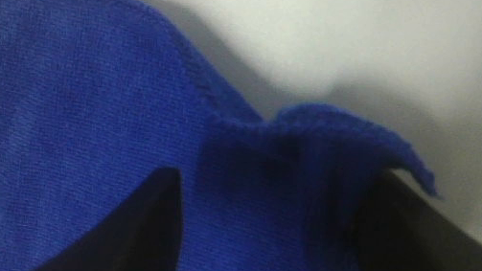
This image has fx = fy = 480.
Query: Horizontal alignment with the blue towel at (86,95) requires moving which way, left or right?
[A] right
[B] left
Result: [B] left
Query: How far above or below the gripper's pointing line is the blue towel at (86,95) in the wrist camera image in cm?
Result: 1.8 cm up
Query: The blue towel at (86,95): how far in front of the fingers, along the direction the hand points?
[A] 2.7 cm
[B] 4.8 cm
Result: [A] 2.7 cm
